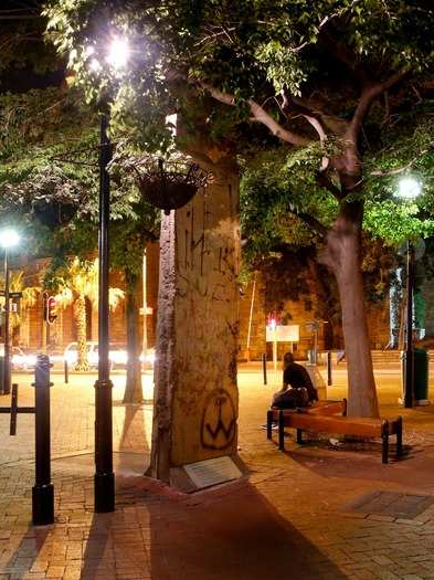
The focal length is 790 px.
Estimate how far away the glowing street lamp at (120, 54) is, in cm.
814.8
